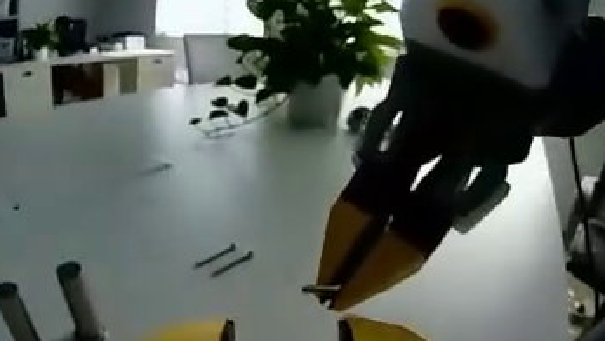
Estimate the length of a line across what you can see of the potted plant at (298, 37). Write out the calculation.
True size ~ 34.9 cm
Edges: (249, 10), (377, 80)
Size in the image = sqrt((377 - 249)**2 + (80 - 10)**2) = 146 px
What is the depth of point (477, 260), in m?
0.361
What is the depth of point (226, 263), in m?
0.342
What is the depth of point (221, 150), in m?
0.656
